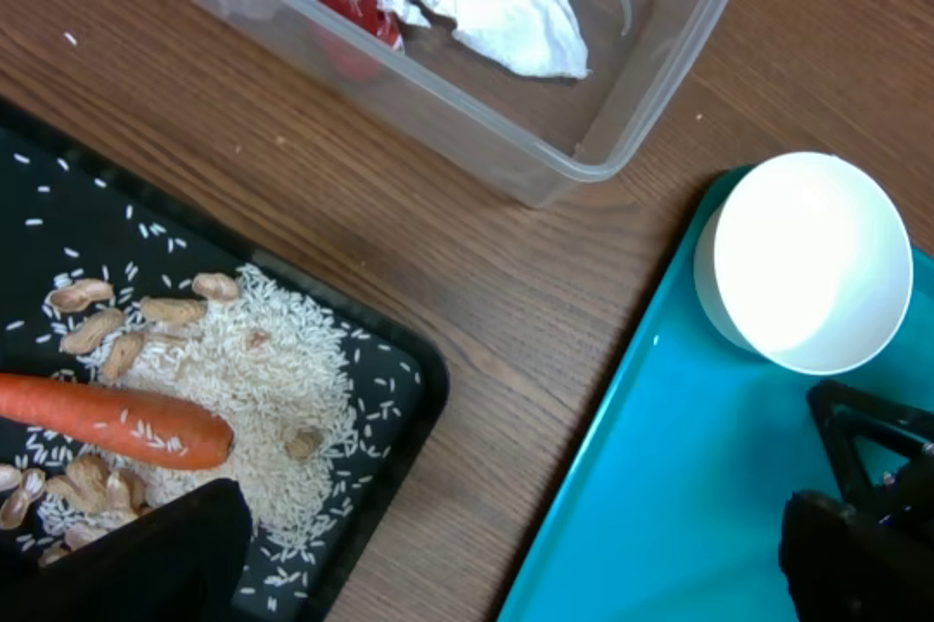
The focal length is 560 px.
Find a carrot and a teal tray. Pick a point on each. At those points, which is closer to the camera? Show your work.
Carrot: at (78, 412), depth ≈ 25.1 cm
Teal tray: at (701, 450), depth ≈ 32.9 cm
Comparison: 25.1 < 32.9
Answer: carrot
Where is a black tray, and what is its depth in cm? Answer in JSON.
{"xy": [14, 258], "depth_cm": 26.6}
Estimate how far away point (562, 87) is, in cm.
33.0
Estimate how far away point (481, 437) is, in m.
0.31
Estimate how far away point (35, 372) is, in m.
0.26
